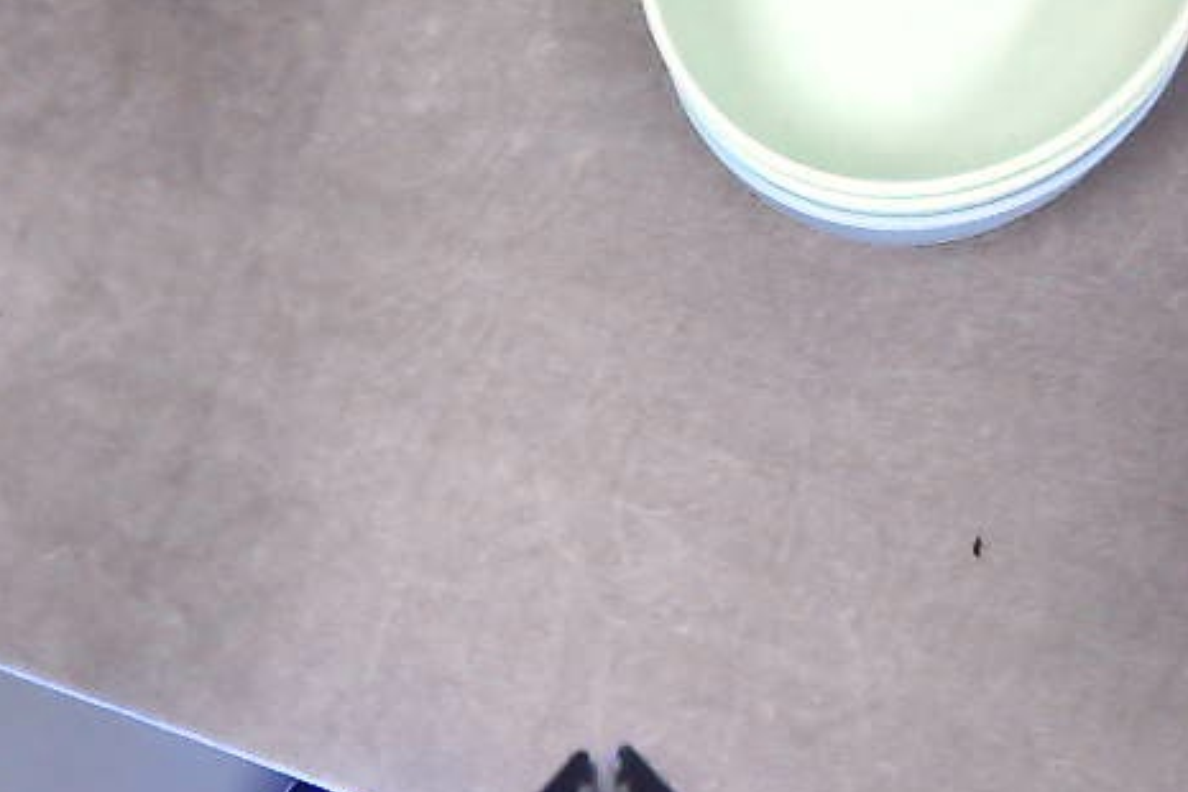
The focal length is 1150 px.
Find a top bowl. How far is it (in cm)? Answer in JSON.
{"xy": [867, 75], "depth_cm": 35.3}
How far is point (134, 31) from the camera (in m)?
0.419
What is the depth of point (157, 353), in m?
0.400
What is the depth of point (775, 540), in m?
0.345
